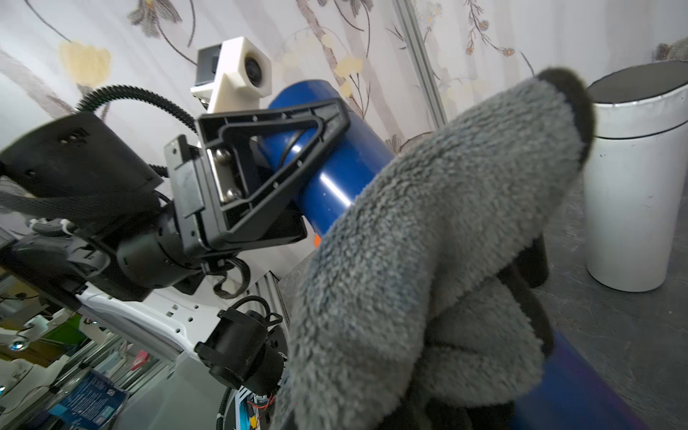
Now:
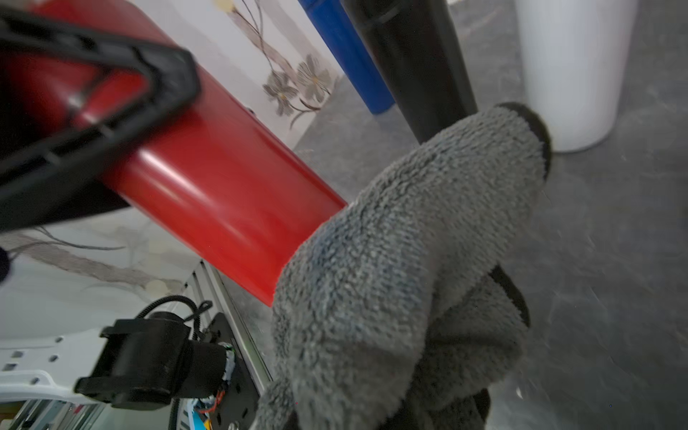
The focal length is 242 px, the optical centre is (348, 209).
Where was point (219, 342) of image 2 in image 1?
[279, 351]
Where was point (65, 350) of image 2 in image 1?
[197, 316]
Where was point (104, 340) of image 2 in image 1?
[218, 319]
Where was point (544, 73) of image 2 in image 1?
[602, 228]
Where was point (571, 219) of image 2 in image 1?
[616, 348]
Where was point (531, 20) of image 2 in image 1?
[595, 194]
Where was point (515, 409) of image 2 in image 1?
out of view
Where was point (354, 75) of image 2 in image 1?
hidden
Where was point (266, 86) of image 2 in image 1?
hidden
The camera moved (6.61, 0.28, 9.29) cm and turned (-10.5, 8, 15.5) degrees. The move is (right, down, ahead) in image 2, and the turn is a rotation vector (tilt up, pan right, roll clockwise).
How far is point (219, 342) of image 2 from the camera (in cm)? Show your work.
Same point in image 1: (279, 351)
Lens distortion: small, but non-square pixels can throw off triangulation
Depth by eye ≈ 39.2 cm
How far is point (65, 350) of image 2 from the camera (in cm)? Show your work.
Same point in image 1: (197, 316)
Lens distortion: small, but non-square pixels can throw off triangulation
Depth by eye ≈ 24.3 cm
